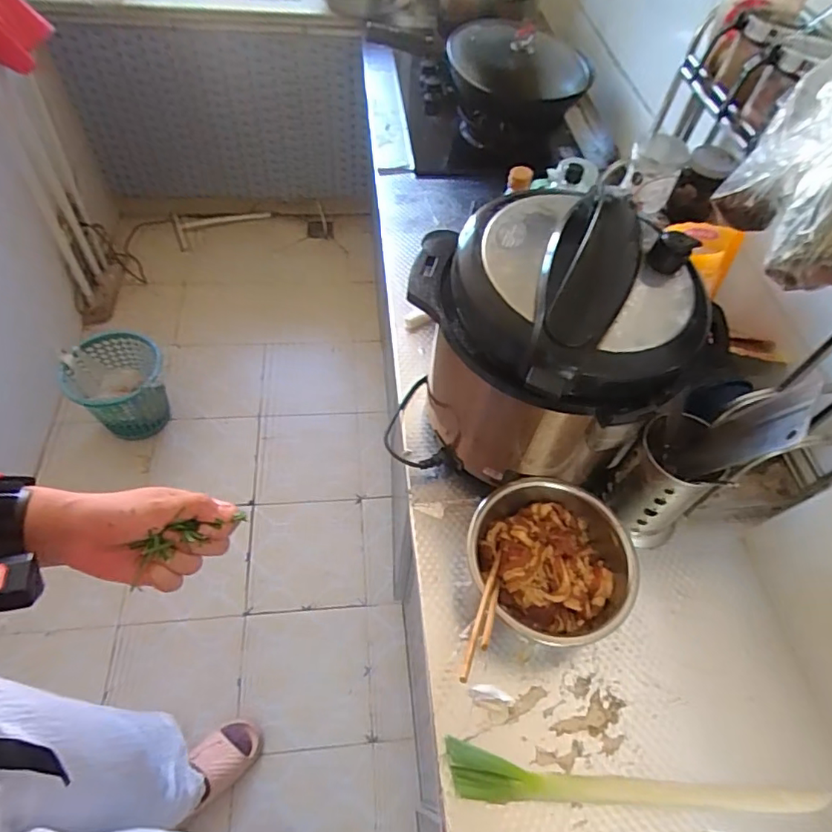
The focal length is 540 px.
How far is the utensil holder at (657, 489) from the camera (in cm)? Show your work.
Endpoints: (637, 548), (711, 475)
True size ≈ 13.3 cm
Size in the image = √((711 - 637)² + (548 - 475)²) = 104 px
Depth = focal length × true size / size in the image = 540 × 13.3 / 104 = 69.1 cm
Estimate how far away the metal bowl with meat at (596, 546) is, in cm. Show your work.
Endpoints: (468, 563), (639, 563)
True size ≈ 20.6 cm
Size in the image = 639 - 468 = 171 px
Depth = focal length × true size / size in the image = 540 × 20.6 / 171 = 65.1 cm
